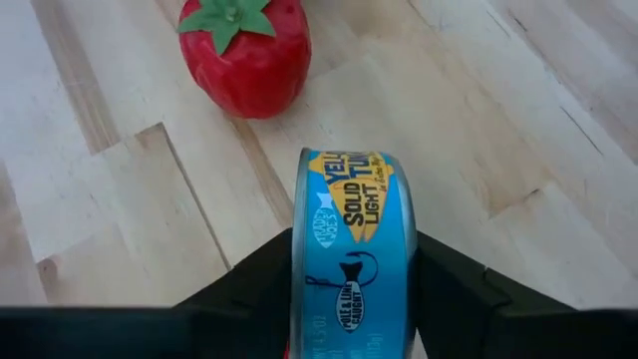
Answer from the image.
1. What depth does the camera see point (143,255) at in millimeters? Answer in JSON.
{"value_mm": 166}
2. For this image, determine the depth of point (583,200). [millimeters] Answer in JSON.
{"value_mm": 173}
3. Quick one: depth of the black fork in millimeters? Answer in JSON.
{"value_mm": null}
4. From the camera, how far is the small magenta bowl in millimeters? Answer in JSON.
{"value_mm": null}
